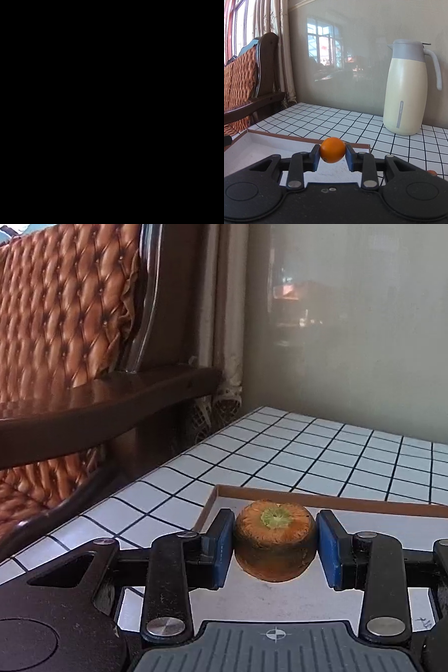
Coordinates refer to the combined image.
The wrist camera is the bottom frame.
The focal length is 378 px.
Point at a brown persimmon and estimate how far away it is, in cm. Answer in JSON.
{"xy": [274, 541], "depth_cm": 12.5}
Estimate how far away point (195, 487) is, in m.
0.37
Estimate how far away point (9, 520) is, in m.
0.49
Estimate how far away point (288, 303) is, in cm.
61.3
